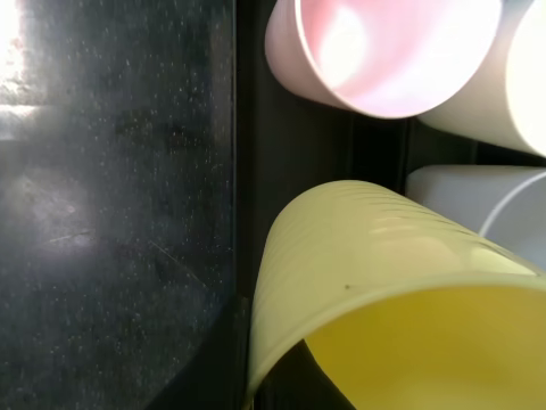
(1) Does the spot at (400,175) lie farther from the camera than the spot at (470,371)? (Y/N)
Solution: Y
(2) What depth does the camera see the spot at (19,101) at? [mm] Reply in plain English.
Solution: The depth is 168 millimetres.
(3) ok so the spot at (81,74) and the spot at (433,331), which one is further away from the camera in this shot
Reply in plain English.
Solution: The spot at (81,74) is the more distant one.
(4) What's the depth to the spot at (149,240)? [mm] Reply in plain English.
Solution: Looks like 203 millimetres.
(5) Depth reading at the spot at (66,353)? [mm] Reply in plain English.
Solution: I'd estimate 200 millimetres.
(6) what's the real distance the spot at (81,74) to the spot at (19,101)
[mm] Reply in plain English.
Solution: About 33 millimetres.
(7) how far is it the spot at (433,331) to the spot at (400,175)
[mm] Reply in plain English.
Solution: About 121 millimetres.
